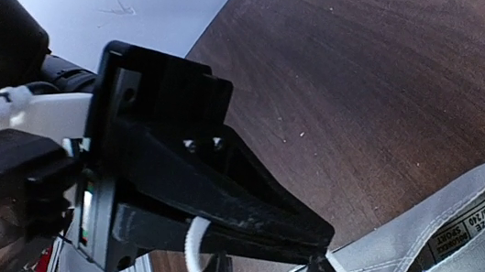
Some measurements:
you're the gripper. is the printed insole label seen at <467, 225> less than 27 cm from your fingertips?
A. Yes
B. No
A
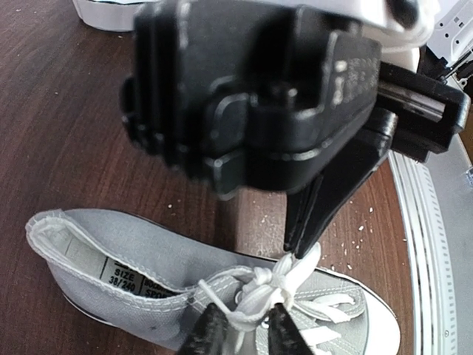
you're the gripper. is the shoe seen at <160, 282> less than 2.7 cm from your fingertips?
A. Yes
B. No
B
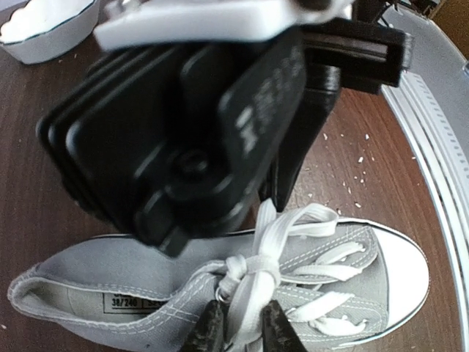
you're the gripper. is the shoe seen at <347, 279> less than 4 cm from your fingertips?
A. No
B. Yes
A
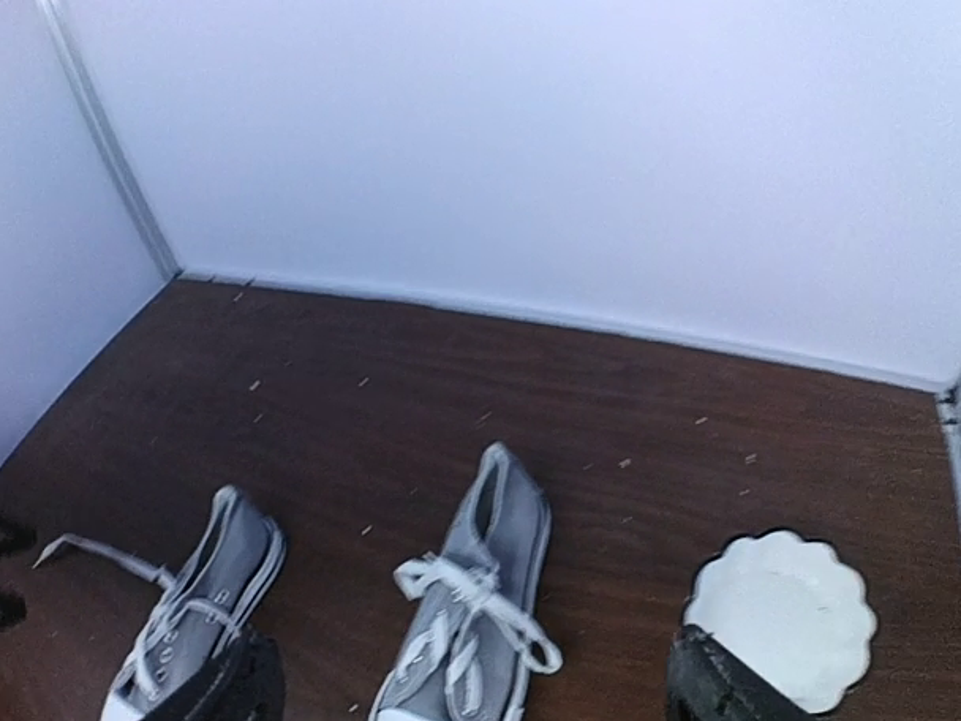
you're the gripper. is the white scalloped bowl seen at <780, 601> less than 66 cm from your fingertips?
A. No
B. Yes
B
